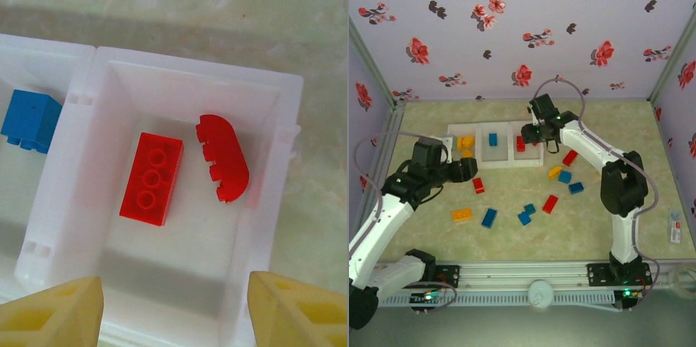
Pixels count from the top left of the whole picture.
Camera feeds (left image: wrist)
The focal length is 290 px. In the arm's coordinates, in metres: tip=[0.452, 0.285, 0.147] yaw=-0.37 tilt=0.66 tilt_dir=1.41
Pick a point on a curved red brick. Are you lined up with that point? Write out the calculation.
Curved red brick: at (223, 157)
Spot straight below the gripper: (201, 257)
Error right in the image: about 0.021 m
Error up in the image: about 0.068 m
Image right, in the arm's axes = (cos(yaw), sin(yaw)) = (cos(-0.37), sin(-0.37)) = (0.932, -0.362)
Image up, in the arm's axes = (-sin(yaw), cos(yaw)) = (0.362, 0.932)
Move = error right * image right + error up * image up = 0.021 * (0.932, -0.362) + 0.068 * (0.362, 0.932) = (0.044, 0.056) m
New position = tip + move = (0.452, 0.285) + (0.044, 0.056) = (0.496, 0.341) m
Length of the move = sqrt(0.044^2 + 0.056^2) = 0.071 m
Lined up (within 0.02 m)? 0.071 >= 0.02, so no
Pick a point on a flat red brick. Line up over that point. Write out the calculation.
Flat red brick: at (151, 179)
Spot straight below the gripper: (201, 257)
Error right in the image: about -0.032 m
Error up in the image: about 0.057 m
Image right, in the arm's axes = (cos(yaw), sin(yaw)) = (cos(-0.37), sin(-0.37)) = (0.932, -0.362)
Image up, in the arm's axes = (-sin(yaw), cos(yaw)) = (0.362, 0.932)
Move = error right * image right + error up * image up = -0.032 * (0.932, -0.362) + 0.057 * (0.362, 0.932) = (-0.009, 0.065) m
New position = tip + move = (0.452, 0.285) + (-0.009, 0.065) = (0.443, 0.350) m
Length of the move = sqrt((-0.009)^2 + 0.065^2) = 0.066 m
Already lined up (within 0.02 m)? 0.066 >= 0.02, so no
